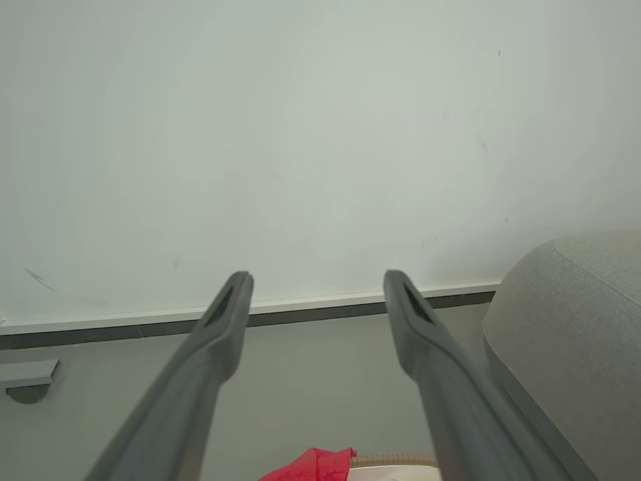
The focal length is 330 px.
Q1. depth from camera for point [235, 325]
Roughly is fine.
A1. approx. 84 millimetres

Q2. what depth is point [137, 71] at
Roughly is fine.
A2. approx. 495 millimetres

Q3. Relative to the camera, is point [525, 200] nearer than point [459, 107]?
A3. no

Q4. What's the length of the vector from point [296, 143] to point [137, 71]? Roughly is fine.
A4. approx. 275 millimetres

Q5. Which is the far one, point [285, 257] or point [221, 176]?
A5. point [285, 257]

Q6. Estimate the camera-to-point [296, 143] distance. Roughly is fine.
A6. approx. 603 millimetres

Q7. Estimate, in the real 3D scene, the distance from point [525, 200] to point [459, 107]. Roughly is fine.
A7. approx. 311 millimetres

